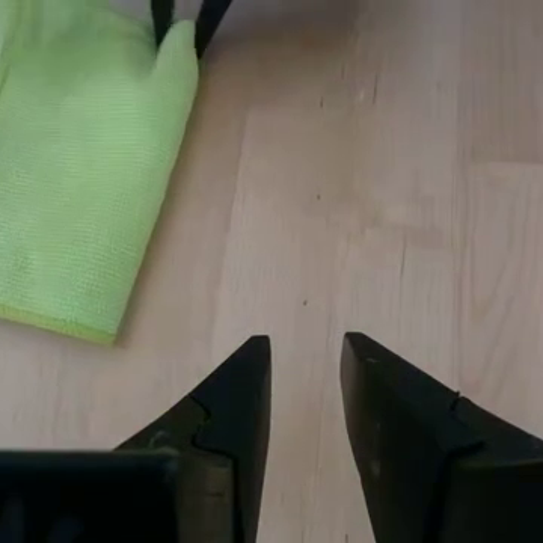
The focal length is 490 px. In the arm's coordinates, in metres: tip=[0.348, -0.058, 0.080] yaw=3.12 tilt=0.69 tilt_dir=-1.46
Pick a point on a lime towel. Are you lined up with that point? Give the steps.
Lime towel: pixel (9, 233)
Spot straight below the gripper: (309, 398)
Offset right in the picture ~ -0.138 m
Offset up in the picture ~ 0.077 m
Picture right, in the arm's axes = (cos(yaw), sin(yaw)) = (cos(3.12), sin(3.12)) = (-1.000, 0.022)
Picture up, in the arm's axes = (-sin(yaw), cos(yaw)) = (-0.022, -1.000)
Move = offset right * picture right + offset up * picture up = -0.138 * (-1.000, 0.022) + 0.077 * (-0.022, -1.000) = (0.136, -0.080) m
Goal = tip + move = (0.348, -0.058) + (0.136, -0.080) = (0.484, -0.138) m
Distance to move = sqrt(0.136**2 + (-0.080)**2) = 0.158 m
Lined up (within 0.02 m)? 0.158 >= 0.02, so no
